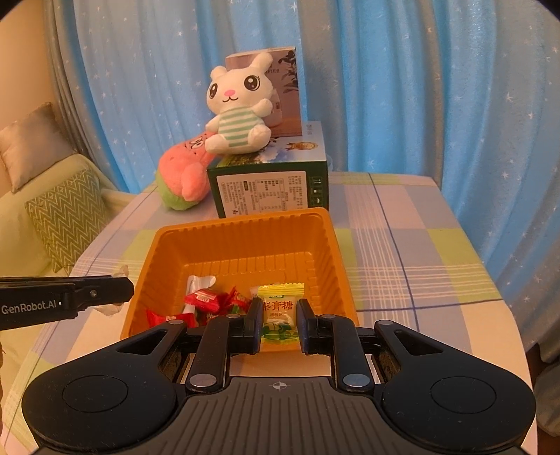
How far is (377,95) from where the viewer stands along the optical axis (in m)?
0.59

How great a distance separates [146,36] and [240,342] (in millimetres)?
1055

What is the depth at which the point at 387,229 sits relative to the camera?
0.45m

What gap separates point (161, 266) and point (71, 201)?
98.5cm

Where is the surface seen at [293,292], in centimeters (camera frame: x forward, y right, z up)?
(14.7, 0.8, -2.8)

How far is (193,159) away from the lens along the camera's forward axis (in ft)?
1.69

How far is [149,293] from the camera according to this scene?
12.84 inches

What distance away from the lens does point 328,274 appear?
1.066 ft

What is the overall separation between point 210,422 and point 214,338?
0.04 meters

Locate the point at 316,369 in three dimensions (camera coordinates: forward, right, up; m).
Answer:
(0.279, 0.043, -0.148)

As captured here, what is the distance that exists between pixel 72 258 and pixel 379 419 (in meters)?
1.33

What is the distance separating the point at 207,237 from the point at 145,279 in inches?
4.66

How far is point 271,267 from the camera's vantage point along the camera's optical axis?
40.1 centimetres

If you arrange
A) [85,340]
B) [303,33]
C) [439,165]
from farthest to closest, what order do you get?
[439,165] > [303,33] > [85,340]

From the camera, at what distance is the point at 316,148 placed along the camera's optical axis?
0.44 metres

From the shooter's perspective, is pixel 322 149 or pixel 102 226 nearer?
pixel 322 149

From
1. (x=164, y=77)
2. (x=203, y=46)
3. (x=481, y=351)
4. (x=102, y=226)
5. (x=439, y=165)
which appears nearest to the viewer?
(x=481, y=351)

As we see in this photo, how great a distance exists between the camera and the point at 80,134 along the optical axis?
1.05 metres

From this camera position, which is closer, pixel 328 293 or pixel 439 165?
pixel 328 293

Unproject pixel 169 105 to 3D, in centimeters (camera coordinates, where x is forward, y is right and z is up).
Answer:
(79.1, -39.7, 49.1)

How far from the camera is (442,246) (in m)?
0.40

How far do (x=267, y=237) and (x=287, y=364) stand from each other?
0.629ft

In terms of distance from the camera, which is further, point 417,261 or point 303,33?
point 303,33
